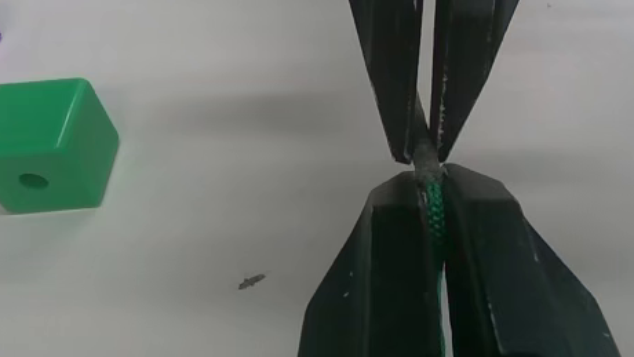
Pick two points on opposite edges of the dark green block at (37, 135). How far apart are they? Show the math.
Physical size ~ 3.9 cm
Opposite edges: (33, 81), (43, 211)
Size in the image = sqrt((43 - 33)**2 + (211 - 81)**2) = 130 px
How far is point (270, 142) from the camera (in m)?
0.181
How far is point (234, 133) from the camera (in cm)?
18.5
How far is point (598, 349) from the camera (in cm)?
6.3
